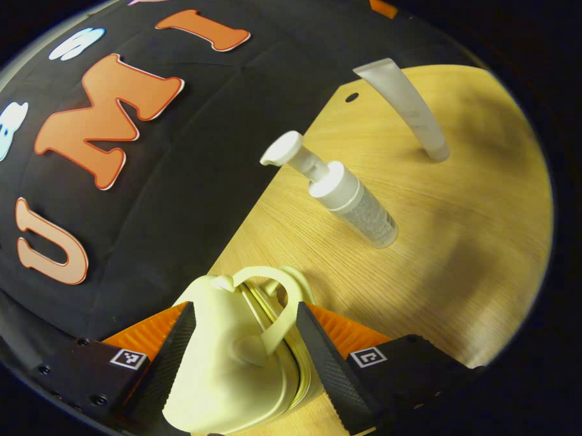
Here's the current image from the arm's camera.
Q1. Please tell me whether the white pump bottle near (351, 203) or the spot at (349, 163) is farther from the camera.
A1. the spot at (349, 163)

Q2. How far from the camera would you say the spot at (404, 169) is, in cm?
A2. around 29.1 centimeters

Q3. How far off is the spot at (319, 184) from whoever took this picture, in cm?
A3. around 19.4 centimeters

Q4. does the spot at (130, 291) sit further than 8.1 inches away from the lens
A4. yes

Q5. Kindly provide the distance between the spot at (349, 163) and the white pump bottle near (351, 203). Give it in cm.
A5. around 24.2 centimeters

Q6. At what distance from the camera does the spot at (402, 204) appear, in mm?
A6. around 269 millimeters

